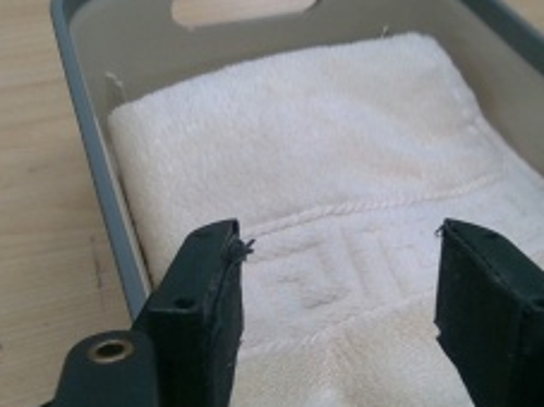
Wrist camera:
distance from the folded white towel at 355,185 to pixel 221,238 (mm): 119
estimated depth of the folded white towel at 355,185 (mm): 204
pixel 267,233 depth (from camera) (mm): 183
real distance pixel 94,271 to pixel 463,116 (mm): 187
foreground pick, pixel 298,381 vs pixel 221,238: pixel 221,238
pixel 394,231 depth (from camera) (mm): 194
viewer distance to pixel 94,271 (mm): 239
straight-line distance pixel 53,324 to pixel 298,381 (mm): 121
